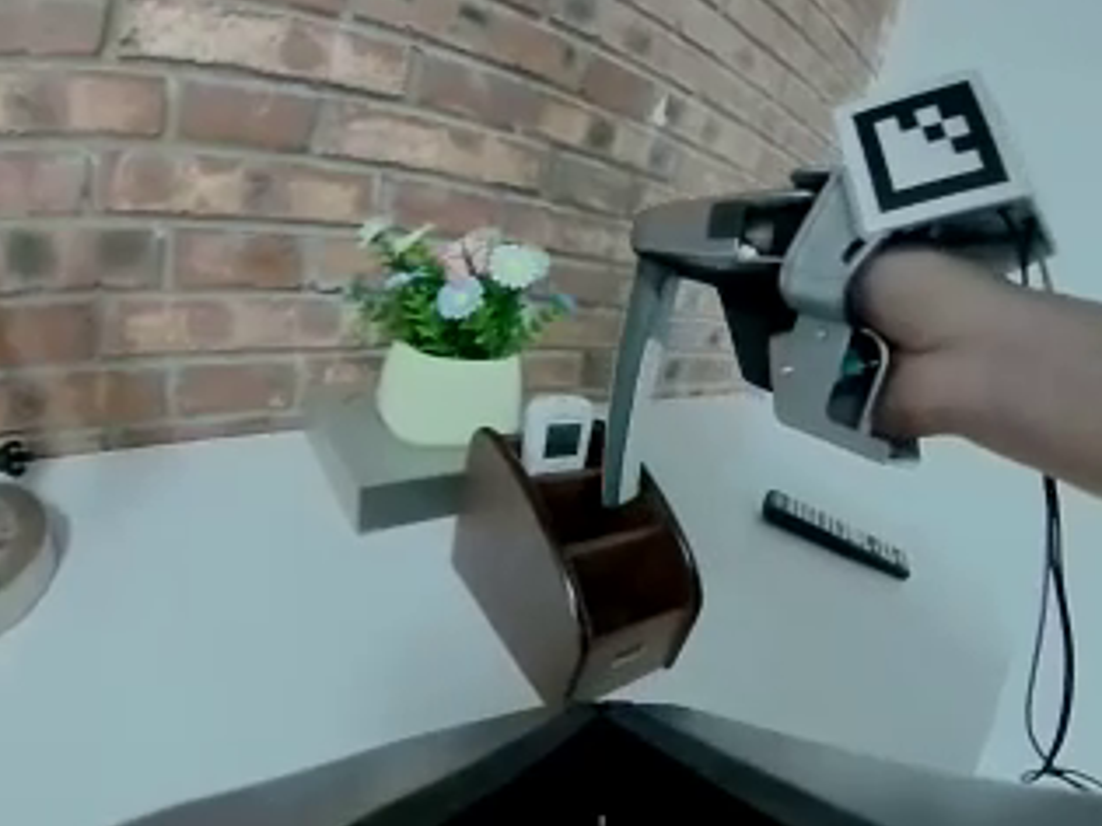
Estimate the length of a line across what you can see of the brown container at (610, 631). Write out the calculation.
Physical span ≈ 14.3 cm
Edge pixels: (482, 610), (660, 491)
Span in the image = √((660 − 482)² + (610 − 491)²) = 214 px
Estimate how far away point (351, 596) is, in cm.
33.7
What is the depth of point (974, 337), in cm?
17.4
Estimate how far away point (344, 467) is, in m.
0.389
